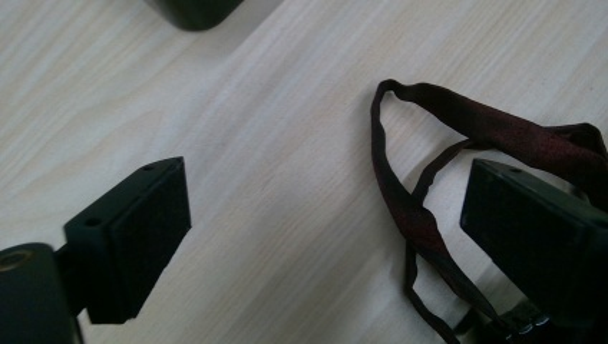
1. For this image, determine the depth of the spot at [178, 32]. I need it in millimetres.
146 millimetres
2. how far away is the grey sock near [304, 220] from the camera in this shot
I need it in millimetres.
no grey sock in this image
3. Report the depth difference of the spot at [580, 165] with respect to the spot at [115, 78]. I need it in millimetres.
-34 millimetres
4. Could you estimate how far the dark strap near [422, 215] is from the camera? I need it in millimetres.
131 millimetres
